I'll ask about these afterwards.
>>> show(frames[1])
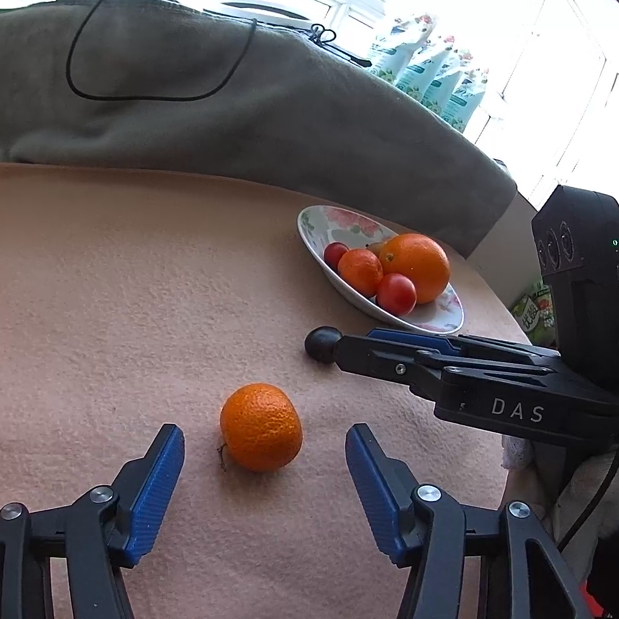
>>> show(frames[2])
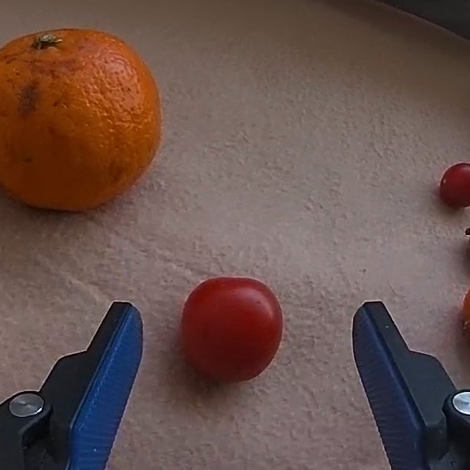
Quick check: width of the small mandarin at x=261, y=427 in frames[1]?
approximately 3.3 cm
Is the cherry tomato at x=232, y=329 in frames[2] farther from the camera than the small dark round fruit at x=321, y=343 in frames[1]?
nope
